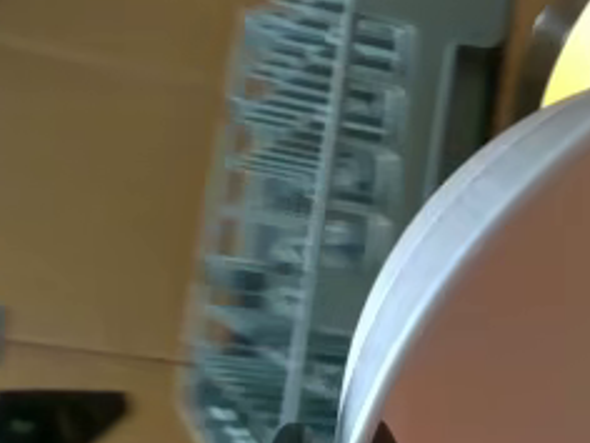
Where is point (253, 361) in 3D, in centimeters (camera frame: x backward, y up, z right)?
(-81.9, -13.9, -4.1)

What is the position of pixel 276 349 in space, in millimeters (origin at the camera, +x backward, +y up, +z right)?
(-809, -125, -18)

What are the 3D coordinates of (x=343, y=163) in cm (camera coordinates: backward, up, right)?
(-47.9, 3.4, 2.9)

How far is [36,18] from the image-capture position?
3.472 feet

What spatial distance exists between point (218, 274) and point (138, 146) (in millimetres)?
260

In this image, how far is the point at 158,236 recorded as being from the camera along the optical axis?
1.100 meters

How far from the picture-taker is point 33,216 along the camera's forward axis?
3.528 ft

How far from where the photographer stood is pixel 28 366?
1.087 meters

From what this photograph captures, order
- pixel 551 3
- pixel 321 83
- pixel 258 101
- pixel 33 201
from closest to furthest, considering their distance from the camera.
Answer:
1. pixel 551 3
2. pixel 321 83
3. pixel 258 101
4. pixel 33 201

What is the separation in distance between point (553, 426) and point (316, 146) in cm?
67.7

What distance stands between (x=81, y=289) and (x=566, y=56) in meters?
0.840

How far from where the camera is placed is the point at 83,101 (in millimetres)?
1074

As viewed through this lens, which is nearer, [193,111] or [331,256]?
[331,256]

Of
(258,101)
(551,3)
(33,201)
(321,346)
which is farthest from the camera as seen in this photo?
(33,201)

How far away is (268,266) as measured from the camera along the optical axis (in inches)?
34.12

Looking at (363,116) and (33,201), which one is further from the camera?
(33,201)

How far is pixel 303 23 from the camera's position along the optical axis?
0.751 m

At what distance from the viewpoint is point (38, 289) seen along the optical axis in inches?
42.58

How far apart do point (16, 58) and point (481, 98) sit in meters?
0.747

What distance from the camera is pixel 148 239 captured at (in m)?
1.098

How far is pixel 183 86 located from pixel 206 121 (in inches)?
2.18

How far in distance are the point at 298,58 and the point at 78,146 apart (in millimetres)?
422

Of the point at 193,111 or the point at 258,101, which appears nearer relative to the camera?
the point at 258,101
